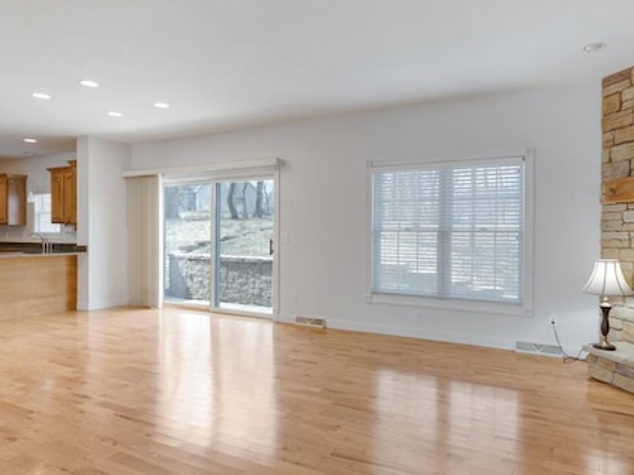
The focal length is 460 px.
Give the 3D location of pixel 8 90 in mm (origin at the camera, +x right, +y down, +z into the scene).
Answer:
(-3136, -1507, 5264)

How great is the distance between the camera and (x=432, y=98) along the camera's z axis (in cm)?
492

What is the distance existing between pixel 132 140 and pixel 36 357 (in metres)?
4.07

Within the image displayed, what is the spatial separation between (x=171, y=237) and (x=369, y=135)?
393 cm

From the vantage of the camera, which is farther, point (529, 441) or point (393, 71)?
point (393, 71)

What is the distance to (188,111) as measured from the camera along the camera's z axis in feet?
19.4

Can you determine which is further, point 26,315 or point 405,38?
point 26,315

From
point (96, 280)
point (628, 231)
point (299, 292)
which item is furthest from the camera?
point (96, 280)

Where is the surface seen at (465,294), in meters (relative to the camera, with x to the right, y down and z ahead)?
(1.65, 0.63, 4.90)

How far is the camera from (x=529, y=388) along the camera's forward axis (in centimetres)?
344

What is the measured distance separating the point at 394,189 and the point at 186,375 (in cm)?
300

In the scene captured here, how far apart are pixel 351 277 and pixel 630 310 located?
3.06 m

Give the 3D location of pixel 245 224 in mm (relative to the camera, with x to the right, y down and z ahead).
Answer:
(-1017, -191, 6977)

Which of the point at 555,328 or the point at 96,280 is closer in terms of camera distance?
the point at 555,328

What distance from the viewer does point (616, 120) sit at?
397 centimetres

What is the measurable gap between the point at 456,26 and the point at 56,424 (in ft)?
12.3

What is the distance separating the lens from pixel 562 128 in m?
4.35

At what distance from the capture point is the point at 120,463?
8.30 ft

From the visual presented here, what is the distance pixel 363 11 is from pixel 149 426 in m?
3.02

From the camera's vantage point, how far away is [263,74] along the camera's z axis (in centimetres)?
445

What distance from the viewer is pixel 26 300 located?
7.19 m

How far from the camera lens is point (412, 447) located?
2.56 m

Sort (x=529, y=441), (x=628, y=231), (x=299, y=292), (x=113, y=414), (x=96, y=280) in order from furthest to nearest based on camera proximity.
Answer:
(x=96, y=280) > (x=299, y=292) > (x=628, y=231) > (x=113, y=414) > (x=529, y=441)
